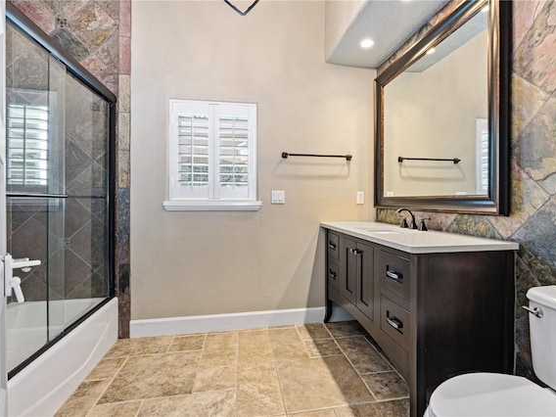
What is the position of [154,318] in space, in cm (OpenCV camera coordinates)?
(-100, 90, 239)

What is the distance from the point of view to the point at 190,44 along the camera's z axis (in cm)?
241

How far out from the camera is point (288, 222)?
2569 mm

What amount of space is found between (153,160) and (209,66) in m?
0.91

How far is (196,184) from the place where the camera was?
2.42 metres

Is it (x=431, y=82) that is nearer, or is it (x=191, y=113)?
(x=431, y=82)

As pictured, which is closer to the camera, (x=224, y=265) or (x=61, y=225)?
(x=61, y=225)

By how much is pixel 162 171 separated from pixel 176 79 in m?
0.76

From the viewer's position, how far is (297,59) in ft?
8.41

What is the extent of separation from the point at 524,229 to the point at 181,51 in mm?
2626

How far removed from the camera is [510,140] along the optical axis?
1.44 metres

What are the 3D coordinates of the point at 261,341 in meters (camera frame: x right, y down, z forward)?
(-0.12, 1.04, 2.27)

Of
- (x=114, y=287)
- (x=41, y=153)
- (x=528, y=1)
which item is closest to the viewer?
(x=528, y=1)

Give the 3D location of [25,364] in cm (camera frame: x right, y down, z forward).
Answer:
(-118, 73, 140)

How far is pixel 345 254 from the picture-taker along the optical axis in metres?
2.20

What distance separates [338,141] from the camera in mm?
2636

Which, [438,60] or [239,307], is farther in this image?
[239,307]

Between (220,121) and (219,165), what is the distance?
0.37 meters

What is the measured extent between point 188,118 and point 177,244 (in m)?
1.03

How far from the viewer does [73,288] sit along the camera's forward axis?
2.10m

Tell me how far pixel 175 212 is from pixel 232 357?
1.19 metres

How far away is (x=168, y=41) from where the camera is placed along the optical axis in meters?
2.38

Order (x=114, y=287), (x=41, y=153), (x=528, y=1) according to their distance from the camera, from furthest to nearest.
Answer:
(x=114, y=287), (x=41, y=153), (x=528, y=1)
